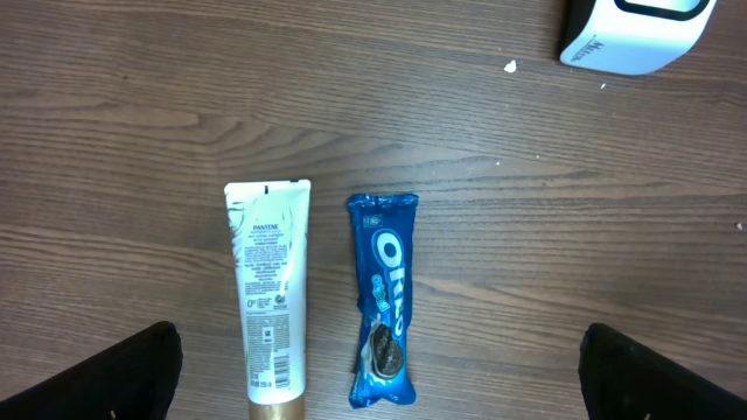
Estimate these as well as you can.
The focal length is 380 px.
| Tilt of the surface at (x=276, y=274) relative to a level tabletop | 19 degrees |
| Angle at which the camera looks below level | 87 degrees |
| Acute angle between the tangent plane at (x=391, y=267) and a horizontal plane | 4 degrees |
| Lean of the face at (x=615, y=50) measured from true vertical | 6 degrees |
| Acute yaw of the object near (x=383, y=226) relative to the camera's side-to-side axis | 90 degrees |
